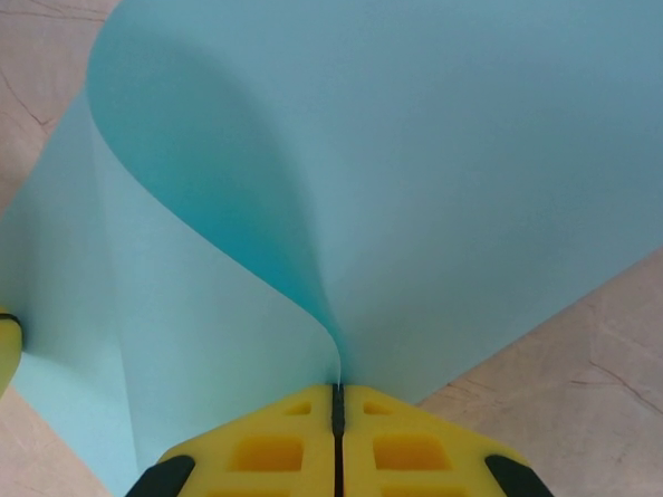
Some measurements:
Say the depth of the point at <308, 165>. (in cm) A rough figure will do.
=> Around 9 centimetres.
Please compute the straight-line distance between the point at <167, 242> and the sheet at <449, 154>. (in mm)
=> Around 63 millimetres.
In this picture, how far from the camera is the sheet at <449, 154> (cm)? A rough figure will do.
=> Around 8 centimetres.
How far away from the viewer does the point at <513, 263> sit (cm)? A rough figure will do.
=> Around 8 centimetres.
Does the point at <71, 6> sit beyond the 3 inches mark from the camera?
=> Yes.
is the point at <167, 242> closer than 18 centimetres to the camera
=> Yes.
